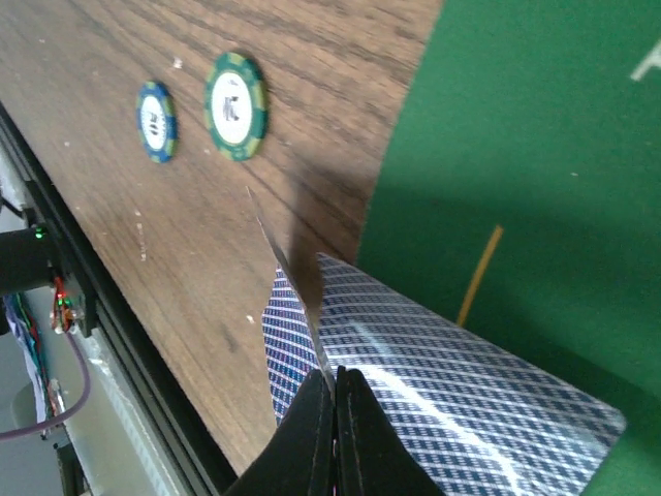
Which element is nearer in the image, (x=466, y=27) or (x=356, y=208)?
(x=466, y=27)

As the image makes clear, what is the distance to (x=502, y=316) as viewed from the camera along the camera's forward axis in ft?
0.315

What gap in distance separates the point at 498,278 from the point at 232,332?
0.462 ft

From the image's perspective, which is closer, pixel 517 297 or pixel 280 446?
pixel 280 446

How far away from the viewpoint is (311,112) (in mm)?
129

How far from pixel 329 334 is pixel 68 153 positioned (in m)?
0.317

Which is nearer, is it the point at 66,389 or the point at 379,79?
the point at 379,79

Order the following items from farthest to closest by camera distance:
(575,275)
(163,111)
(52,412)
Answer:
(52,412) > (163,111) > (575,275)

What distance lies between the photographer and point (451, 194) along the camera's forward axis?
0.322 ft

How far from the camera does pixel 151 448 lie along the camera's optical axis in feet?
1.121

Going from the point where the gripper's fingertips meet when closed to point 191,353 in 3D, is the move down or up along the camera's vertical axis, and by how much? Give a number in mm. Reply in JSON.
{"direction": "down", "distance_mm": 30}

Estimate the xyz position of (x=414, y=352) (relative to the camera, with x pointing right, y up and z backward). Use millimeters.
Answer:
(23, -28, -109)

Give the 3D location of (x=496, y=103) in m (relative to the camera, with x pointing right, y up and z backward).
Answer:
(0.036, 0.031, -0.086)

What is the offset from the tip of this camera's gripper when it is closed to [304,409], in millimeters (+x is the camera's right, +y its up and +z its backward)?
(-6, 5, 23)

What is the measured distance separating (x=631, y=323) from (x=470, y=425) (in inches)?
1.76

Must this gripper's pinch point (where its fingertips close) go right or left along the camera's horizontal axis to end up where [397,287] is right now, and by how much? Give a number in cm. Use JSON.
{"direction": "right", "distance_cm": 1.8}

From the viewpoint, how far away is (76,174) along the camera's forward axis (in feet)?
1.081

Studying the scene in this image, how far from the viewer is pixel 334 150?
12.6 centimetres

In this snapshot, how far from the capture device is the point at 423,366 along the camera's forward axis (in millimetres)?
108

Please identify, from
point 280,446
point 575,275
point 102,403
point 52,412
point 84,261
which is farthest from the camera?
point 52,412

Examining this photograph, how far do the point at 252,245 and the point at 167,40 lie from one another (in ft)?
0.336

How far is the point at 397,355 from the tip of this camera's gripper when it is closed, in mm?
25

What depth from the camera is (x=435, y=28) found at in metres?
0.092

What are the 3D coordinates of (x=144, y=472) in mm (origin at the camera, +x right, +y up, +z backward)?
(-176, -215, -381)

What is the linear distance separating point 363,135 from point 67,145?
0.315 m

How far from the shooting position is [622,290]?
7.8 cm

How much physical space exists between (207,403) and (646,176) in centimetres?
24.2
